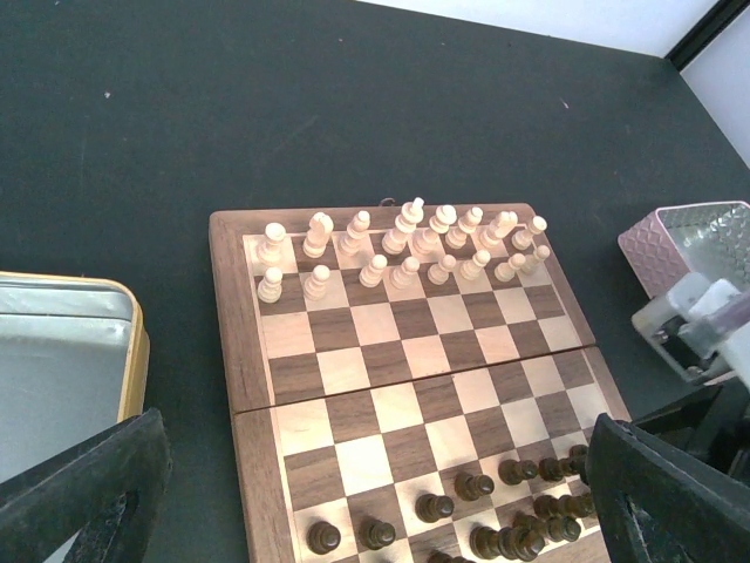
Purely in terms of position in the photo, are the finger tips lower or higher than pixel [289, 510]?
Higher
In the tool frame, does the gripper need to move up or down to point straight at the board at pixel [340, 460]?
Down
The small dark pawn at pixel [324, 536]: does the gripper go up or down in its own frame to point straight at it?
Down
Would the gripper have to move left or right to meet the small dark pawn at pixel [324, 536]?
Left
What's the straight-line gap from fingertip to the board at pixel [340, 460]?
190 millimeters
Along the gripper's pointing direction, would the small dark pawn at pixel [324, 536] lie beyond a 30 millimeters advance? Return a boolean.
True
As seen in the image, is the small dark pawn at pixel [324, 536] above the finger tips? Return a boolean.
False
